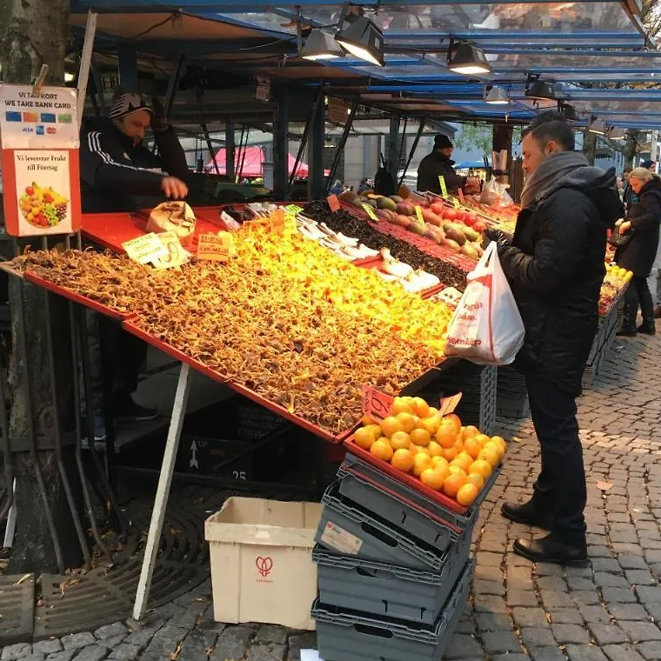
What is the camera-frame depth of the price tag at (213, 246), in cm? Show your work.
Opposite edges: (196, 246), (234, 246)
Actual span across the view: about 21.1 cm
Span in pixels = 234 - 196 = 38 px
Focal length: about 800 px
Distance from the camera = focal length * actual span / span in pixels = 800 * 21.1 / 38 = 444.2 cm
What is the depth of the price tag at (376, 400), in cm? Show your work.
Opposite edges: (377, 388), (377, 419)
Actual span across the view: about 13.0 cm
Span in pixels = 419 - 388 = 31 px
Distance from the camera = focal length * actual span / span in pixels = 800 * 13.0 / 31 = 335.5 cm
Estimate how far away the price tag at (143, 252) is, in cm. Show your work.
Opposite edges: (123, 250), (168, 250)
Actual span across the view: about 22.3 cm
Span in pixels = 168 - 123 = 45 px
Distance from the camera = focal length * actual span / span in pixels = 800 * 22.3 / 45 = 396.4 cm
